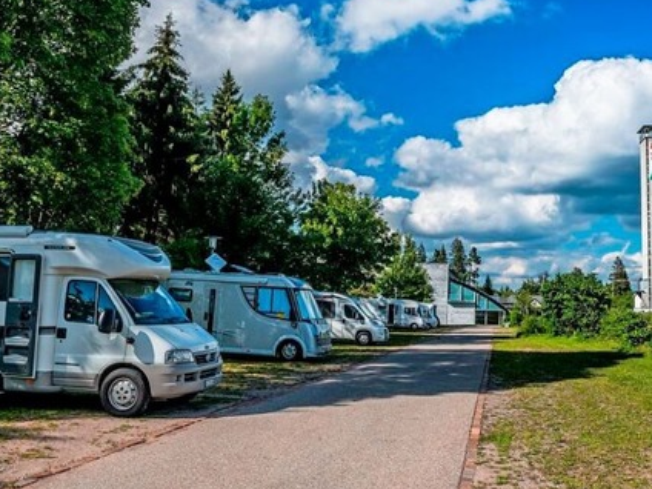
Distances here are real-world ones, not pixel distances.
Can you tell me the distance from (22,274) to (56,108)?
374 inches

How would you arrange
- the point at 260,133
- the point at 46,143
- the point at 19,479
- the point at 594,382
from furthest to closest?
1. the point at 260,133
2. the point at 46,143
3. the point at 594,382
4. the point at 19,479

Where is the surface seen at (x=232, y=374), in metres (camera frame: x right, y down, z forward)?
(-2.19, 3.09, 18.49)

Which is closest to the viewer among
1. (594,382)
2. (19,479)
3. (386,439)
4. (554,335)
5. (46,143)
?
(19,479)

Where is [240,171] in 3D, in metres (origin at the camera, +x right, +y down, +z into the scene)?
(-3.87, -3.35, 35.03)

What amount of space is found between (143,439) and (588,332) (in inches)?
1351

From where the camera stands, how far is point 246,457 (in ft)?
28.3

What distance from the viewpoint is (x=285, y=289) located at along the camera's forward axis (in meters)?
22.8

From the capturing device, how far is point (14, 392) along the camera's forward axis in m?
14.0

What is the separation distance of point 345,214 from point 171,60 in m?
12.4

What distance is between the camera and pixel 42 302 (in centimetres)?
1241

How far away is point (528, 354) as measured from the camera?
2862cm

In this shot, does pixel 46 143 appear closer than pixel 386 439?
No

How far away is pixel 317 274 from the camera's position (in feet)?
135

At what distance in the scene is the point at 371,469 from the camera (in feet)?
26.5

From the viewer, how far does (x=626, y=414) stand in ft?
40.1

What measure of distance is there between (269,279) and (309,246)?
15321mm

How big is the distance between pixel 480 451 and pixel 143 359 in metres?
5.34

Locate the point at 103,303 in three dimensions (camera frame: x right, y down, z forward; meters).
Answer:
(-3.45, 0.92, 12.26)

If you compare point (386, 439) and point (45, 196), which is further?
point (45, 196)

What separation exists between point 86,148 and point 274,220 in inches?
554

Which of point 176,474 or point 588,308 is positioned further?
point 588,308

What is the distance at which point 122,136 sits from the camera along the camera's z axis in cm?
2207
